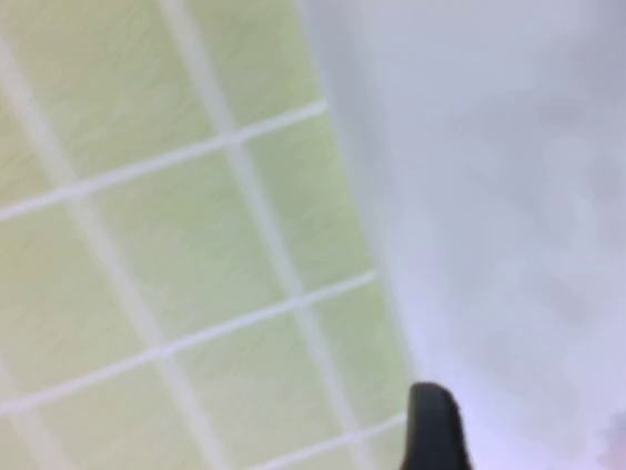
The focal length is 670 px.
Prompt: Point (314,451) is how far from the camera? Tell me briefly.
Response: The distance between the lens and point (314,451) is 21.1 centimeters.

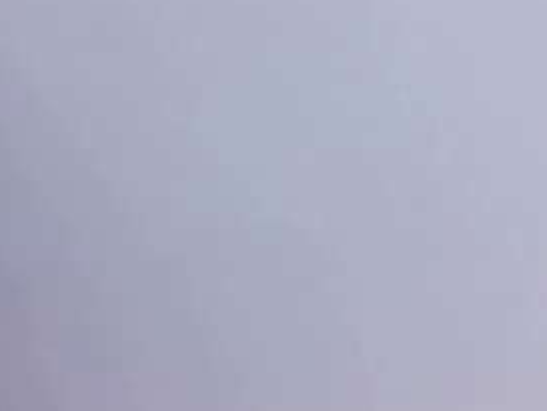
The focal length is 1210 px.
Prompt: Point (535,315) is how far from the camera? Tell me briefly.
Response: The distance between the lens and point (535,315) is 56.8 centimeters.

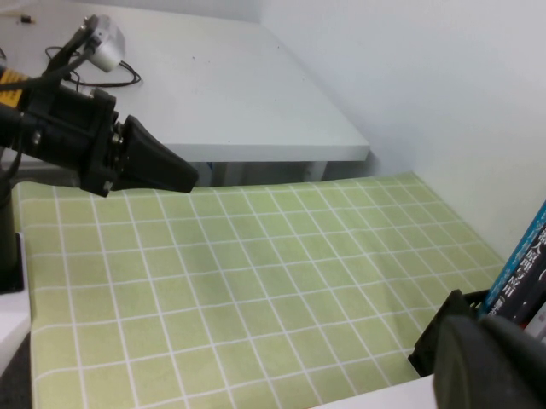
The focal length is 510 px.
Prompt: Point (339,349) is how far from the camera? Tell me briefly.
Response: The distance between the lens and point (339,349) is 58.0 centimeters.

